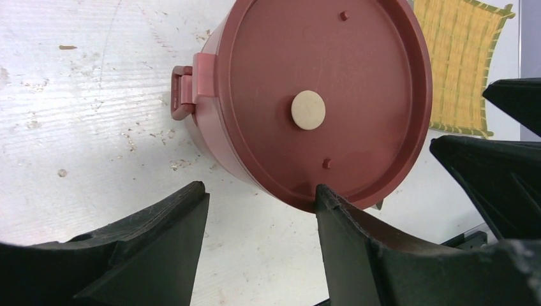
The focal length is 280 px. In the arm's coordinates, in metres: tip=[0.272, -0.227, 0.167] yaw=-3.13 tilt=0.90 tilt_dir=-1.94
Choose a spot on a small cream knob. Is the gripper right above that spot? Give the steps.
Small cream knob: at (308, 109)
Spot straight below the gripper: (259, 187)
Error right in the image ~ 0.023 m
Error up in the image ~ 0.042 m
Image right, in the arm's axes = (cos(yaw), sin(yaw)) = (cos(-3.13), sin(-3.13)) = (-1.000, -0.012)
Image up, in the arm's axes = (-sin(yaw), cos(yaw)) = (0.012, -1.000)
Move = error right * image right + error up * image up = 0.023 * (-1.000, -0.012) + 0.042 * (0.012, -1.000) = (-0.022, -0.042) m
New position = tip + move = (0.272, -0.227) + (-0.022, -0.042) = (0.250, -0.269) m
Length of the move = sqrt((-0.022)**2 + (-0.042)**2) = 0.047 m
Lined up (within 0.02 m)? 0.047 >= 0.02, so no
